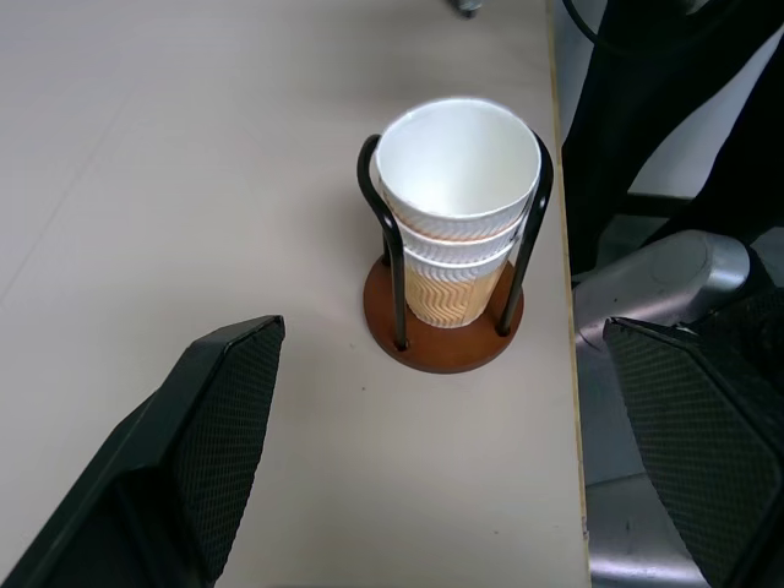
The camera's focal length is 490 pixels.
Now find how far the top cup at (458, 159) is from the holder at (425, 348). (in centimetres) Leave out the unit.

11.9

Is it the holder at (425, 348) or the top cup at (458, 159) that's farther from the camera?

holder

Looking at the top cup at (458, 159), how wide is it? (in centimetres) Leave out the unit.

7.1

